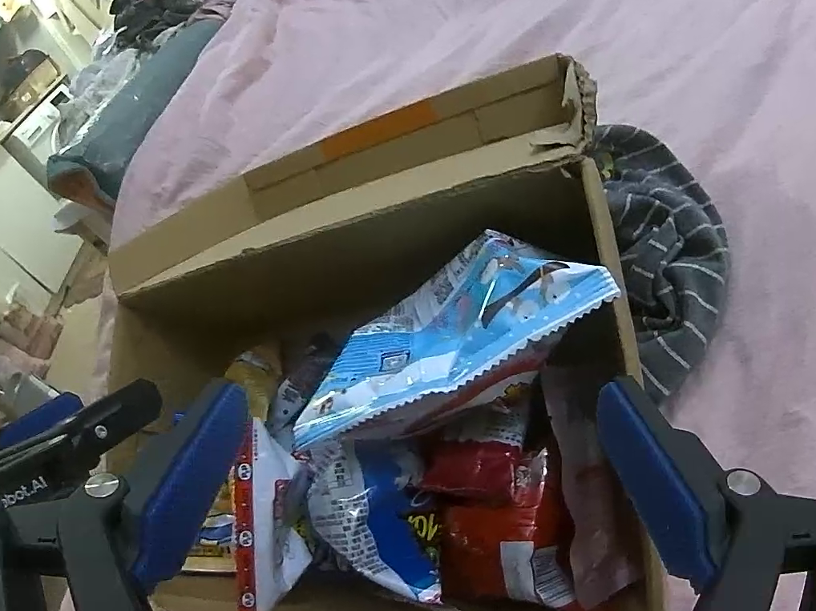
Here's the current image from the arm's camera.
how far the blue packet near (479, 329) from the grey striped cloth near (671, 231)
A: 8.5 cm
B: 25.2 cm
C: 14.6 cm
C
Please tell me how long the blue packet near (479, 329) is.
A: 18.7 cm
B: 9.9 cm
C: 67.5 cm
D: 35.6 cm
B
Which is further into the scene, the cardboard box near (345, 224) or the grey striped cloth near (671, 231)?
A: the grey striped cloth
B: the cardboard box
A
